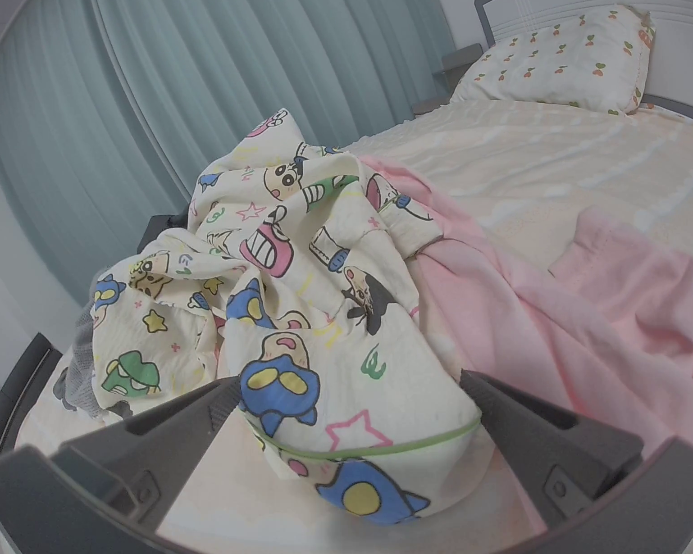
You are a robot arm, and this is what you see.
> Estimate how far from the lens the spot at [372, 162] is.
18.9 cm.
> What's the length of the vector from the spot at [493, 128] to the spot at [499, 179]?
22.8 cm.
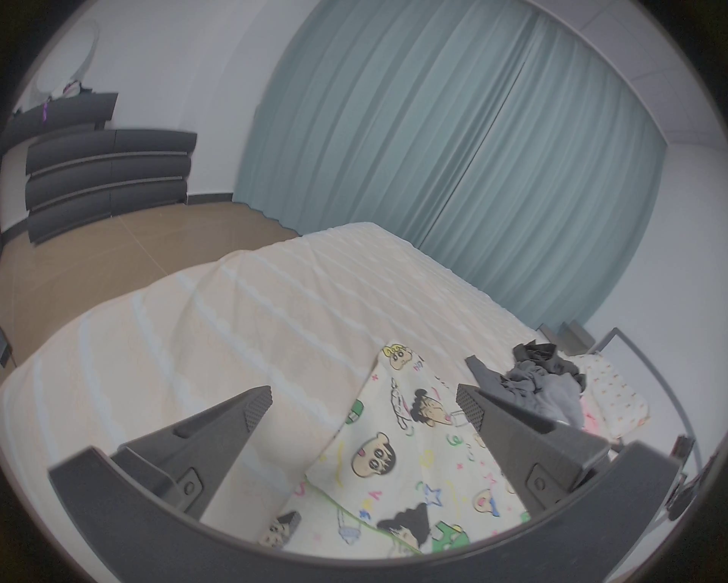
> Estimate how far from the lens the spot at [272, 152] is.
127.2 cm.
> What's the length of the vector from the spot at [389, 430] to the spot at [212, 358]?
19.8 cm.
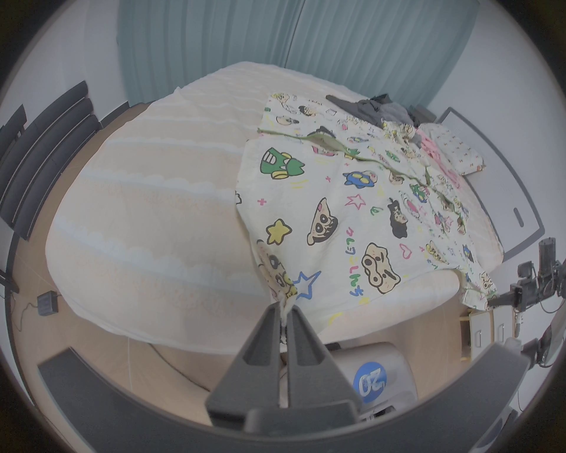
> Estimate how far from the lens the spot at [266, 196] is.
13.7 cm.
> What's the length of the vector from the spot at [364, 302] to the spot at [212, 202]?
15.9 cm.
